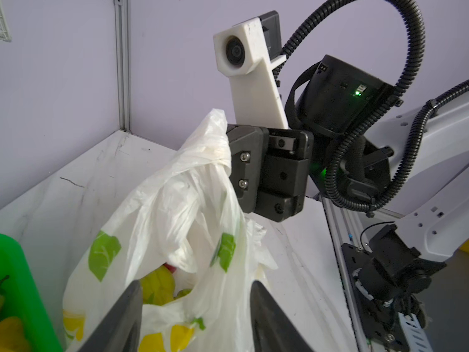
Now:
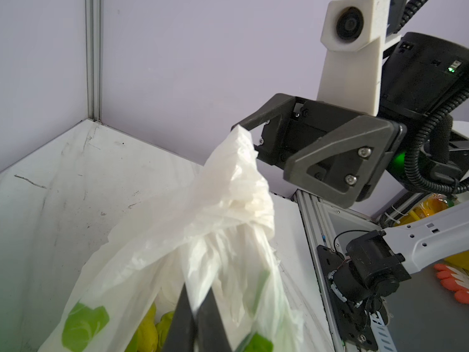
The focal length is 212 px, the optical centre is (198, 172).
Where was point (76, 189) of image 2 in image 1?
[108, 188]
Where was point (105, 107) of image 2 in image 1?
[134, 119]
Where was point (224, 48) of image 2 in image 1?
hidden
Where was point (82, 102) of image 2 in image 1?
[114, 115]
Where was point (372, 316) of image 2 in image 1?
[404, 317]
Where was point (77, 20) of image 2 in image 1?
[109, 46]
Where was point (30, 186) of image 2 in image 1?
[71, 186]
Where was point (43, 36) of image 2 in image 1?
[82, 61]
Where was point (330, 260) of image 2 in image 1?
[355, 259]
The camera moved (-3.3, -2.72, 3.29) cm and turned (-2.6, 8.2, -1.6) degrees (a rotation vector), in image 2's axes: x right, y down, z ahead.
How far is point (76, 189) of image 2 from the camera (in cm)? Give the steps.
In image 1: (108, 188)
Lens distortion: small
Corrected for the turn = (108, 188) rotated by (2.6, -8.2, 1.6) degrees = (70, 176)
Parallax in y = 176 − 189 = -13 px
Pixels from centre = 176 − 172 = 4 px
Depth = (focal length × move down − pixels from centre × move ahead) / parallax = (212 × (-2.72) − 4 × 3.29) / (-13) = (-576.64 − 13.16) / (-13) = -589.8 / (-13) = 45.4 cm
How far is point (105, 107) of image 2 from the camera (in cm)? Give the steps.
In image 1: (134, 119)
Lens distortion: small
Corrected for the turn = (134, 119) rotated by (2.6, -8.2, 1.6) degrees = (100, 103)
Parallax in x = 100 − 105 = -5 px, too small to triangulate
Depth ≈ 69.4 cm
